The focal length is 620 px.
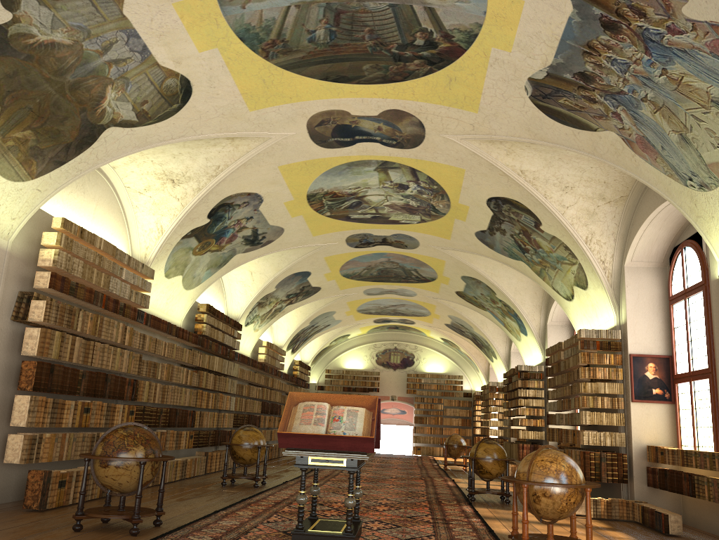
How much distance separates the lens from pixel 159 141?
453 inches

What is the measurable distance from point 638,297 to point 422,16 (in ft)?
25.9

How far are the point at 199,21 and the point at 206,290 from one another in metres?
12.0

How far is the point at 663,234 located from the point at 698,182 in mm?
4256

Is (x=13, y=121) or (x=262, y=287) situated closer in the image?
(x=13, y=121)

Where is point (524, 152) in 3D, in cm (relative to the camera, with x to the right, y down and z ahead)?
(328, -259, 1239)

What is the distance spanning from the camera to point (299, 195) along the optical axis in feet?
52.5

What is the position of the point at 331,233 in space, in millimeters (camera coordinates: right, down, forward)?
(-866, -1518, 19438)

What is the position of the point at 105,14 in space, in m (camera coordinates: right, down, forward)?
(-3.41, -3.60, 8.37)

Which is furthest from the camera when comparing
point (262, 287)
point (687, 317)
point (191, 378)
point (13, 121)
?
point (262, 287)

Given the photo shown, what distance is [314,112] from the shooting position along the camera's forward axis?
39.7ft

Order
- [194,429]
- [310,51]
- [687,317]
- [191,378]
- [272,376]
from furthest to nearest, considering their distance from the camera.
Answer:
[272,376] > [194,429] > [191,378] > [687,317] > [310,51]

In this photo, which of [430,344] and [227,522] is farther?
[430,344]

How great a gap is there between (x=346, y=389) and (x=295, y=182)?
80.9ft

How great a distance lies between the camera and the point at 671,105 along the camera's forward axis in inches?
328

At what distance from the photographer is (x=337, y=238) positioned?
19921mm

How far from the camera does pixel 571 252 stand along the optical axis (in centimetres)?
1436

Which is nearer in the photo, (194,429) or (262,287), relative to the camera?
(194,429)

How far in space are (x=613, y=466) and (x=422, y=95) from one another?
8.27 m

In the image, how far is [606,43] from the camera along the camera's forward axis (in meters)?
8.19

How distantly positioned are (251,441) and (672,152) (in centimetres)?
1088

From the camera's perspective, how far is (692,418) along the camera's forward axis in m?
11.9

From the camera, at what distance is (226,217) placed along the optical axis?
1567 centimetres
